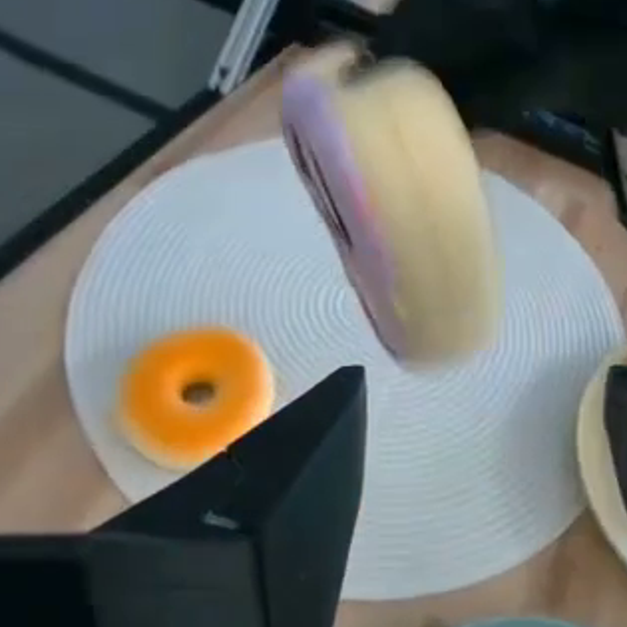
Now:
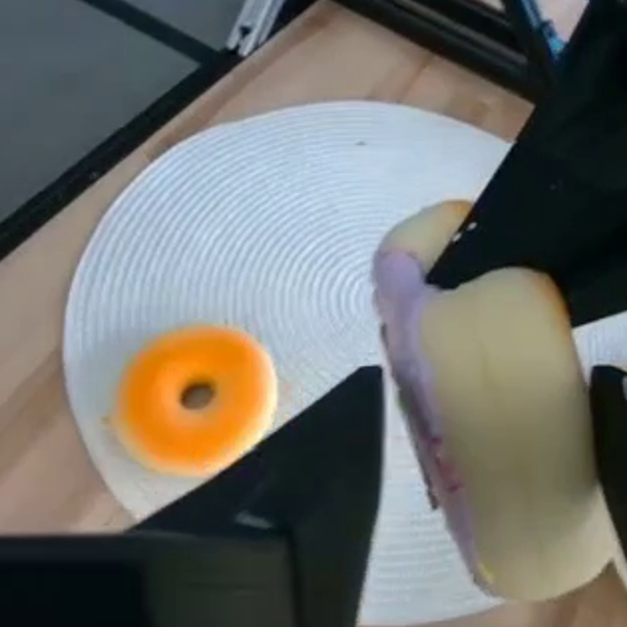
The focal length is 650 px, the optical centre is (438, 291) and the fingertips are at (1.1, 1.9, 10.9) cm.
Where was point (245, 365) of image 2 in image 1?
[244, 362]
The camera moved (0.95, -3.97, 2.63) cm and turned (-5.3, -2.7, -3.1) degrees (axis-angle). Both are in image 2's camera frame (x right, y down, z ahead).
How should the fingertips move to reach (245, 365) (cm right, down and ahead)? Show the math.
Same point in image 1: (244, 362)
Lens distortion: small
Without the rotation = (244, 362) rotated by (5.3, 2.7, 3.1) degrees = (276, 292)
Disparity in y = 292 − 365 = -73 px
Pixels from centre = 292 − 291 = 1 px
Depth = (focal length × move down − pixels from centre × move ahead) ÷ disparity = (650 × (-3.97) − 1 × 2.63) ÷ (-73) = (-2580.5 − 2.63) ÷ (-73) = -2583.13 ÷ (-73) = 35.4 cm
Right of the camera = (x − centre x) × depth ÷ focal length = (245 − 438) × 35.4 ÷ 650 = -10.5 cm
Down from the camera = (y − centre y) × depth ÷ focal length = (365 − 291) × 35.4 ÷ 650 = 4.0 cm
Offset = (right, down, depth) − fingertips = (-10.5, 4.0, 35.4) − (1.1, 1.9, 10.9) = (-11.6, 2.1, 24.5) cm
If I closed now, would that point be between the fingertips? no
